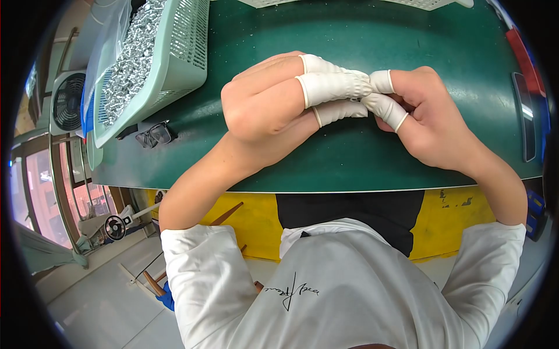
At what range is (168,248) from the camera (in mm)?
234

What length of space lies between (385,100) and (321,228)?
394mm

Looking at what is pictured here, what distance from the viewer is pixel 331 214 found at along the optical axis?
0.46 m

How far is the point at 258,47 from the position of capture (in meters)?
0.19

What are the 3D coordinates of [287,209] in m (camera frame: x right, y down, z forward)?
(0.005, 0.100, 0.508)

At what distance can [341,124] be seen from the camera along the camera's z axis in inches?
7.41

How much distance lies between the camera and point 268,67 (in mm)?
95

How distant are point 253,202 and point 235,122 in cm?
119.7

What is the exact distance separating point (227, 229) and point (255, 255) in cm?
137.4

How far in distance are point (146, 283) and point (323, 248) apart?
1.44 metres

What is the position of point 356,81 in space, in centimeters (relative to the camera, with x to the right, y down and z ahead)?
(4.5, -5.8, 9.4)

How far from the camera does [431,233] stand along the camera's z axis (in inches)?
36.25

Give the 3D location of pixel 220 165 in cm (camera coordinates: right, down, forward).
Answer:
(-6.7, -0.9, 17.7)

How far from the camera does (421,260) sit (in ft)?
3.18

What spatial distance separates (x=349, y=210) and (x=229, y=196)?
1044mm

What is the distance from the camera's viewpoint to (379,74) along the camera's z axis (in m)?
0.11

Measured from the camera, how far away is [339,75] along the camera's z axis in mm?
90
